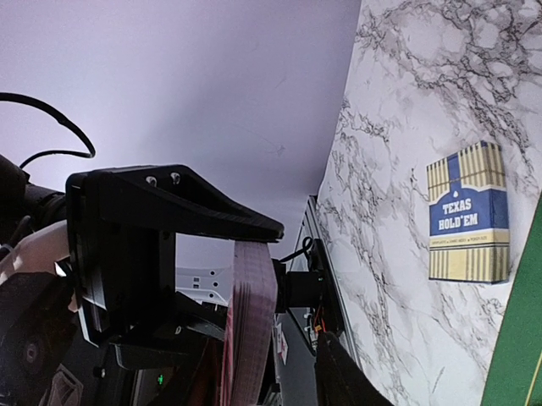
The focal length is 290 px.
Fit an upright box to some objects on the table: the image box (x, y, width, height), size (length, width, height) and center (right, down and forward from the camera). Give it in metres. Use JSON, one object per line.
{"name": "Texas Hold'em card box", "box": [427, 141, 82, 142], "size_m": [0.087, 0.060, 0.021], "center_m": [0.138, 0.010, 0.171]}

